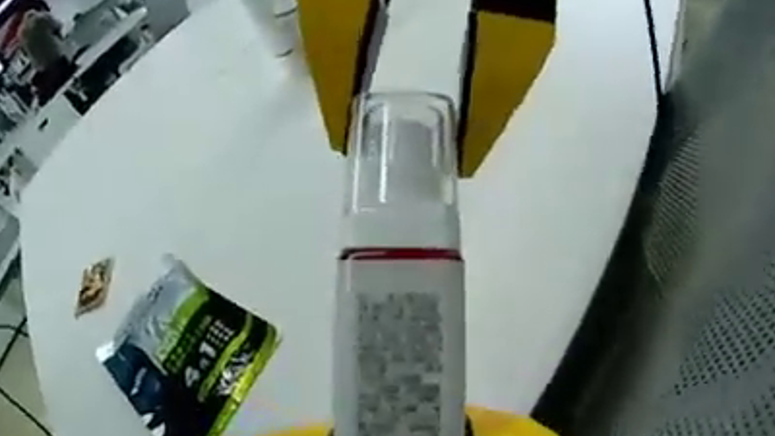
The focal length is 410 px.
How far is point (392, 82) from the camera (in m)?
0.364
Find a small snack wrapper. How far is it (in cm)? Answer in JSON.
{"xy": [186, 355], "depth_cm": 25.0}
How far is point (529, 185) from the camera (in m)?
0.250
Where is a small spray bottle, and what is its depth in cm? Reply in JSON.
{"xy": [402, 268], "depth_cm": 8.3}
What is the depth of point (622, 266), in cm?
20.2
